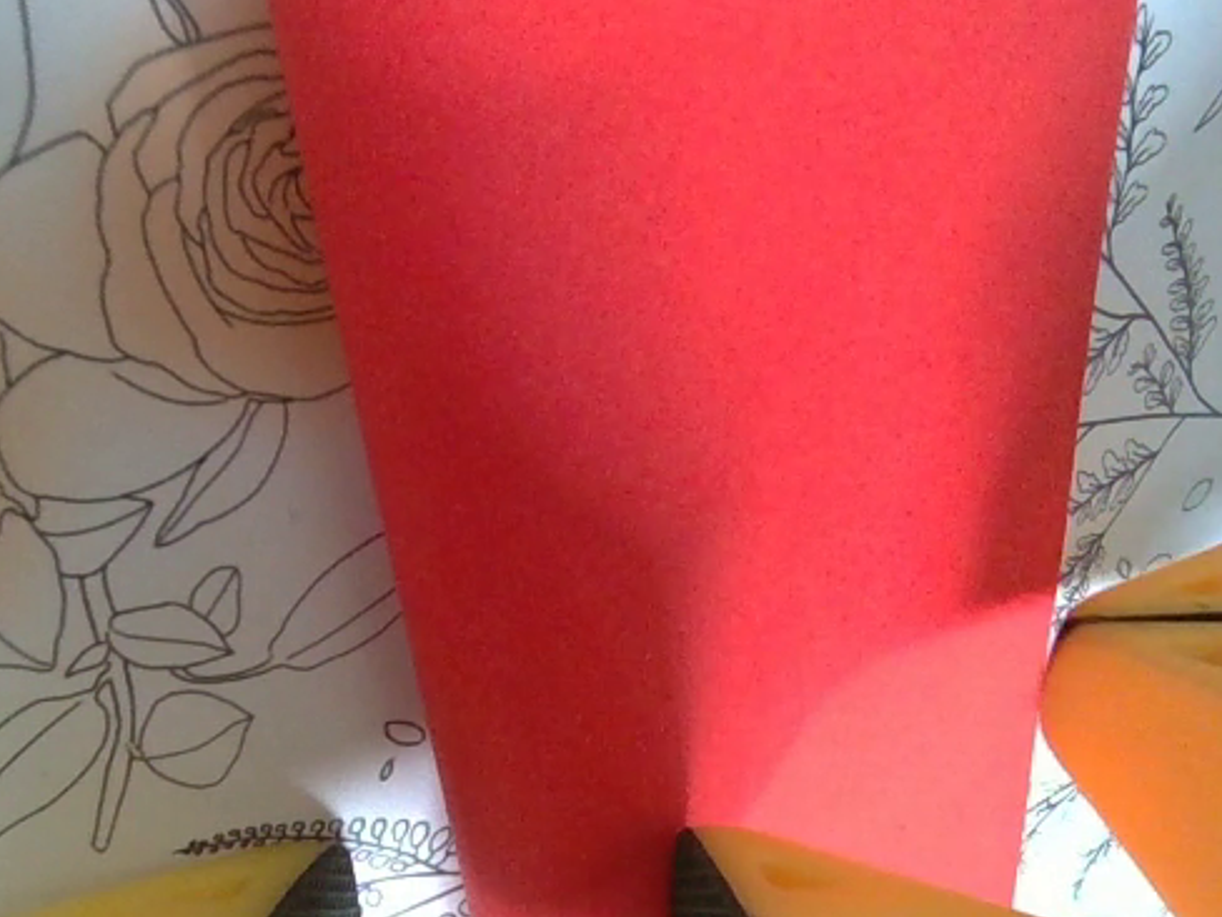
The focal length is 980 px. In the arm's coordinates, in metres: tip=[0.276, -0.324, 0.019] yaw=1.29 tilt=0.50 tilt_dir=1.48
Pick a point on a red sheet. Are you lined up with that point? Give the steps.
Red sheet: pixel (712, 204)
Where the gripper would land: (503, 869)
Gap right in the picture ≈ 0.021 m
Gap up in the picture ≈ 0.060 m
Picture right, in the arm's axes = (cos(yaw), sin(yaw)) = (cos(1.29), sin(1.29)) = (0.277, 0.961)
Picture up, in the arm's axes = (-sin(yaw), cos(yaw)) = (-0.961, 0.277)
Move = gap right × picture right + gap up × picture up = 0.021 × (0.277, 0.961) + 0.060 × (-0.961, 0.277) = (-0.052, 0.037) m
Target = tip + move = (0.276, -0.324) + (-0.052, 0.037) = (0.224, -0.287) m
Distance to move = √((-0.052)² + 0.037²) = 0.064 m
Lined up (within 0.02 m)? 0.064 ≥ 0.02, so no
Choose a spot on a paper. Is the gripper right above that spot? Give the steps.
Paper: pixel (38, 630)
Where the gripper would land: (503, 869)
Gap right in the picture ≈ -0.035 m
Gap up in the picture ≈ 0.032 m
Picture right, in the arm's axes = (cos(yaw), sin(yaw)) = (cos(1.29), sin(1.29)) = (0.277, 0.961)
Picture up, in the arm's axes = (-sin(yaw), cos(yaw)) = (-0.961, 0.277)
Move = gap right × picture right + gap up × picture up = -0.035 × (0.277, 0.961) + 0.032 × (-0.961, 0.277) = (-0.040, -0.025) m
Target = tip + move = (0.276, -0.324) + (-0.040, -0.025) = (0.236, -0.349) m
Distance to move = √((-0.040)² + (-0.025)²) = 0.047 m
Lined up (within 0.02 m)? 0.047 ≥ 0.02, so no
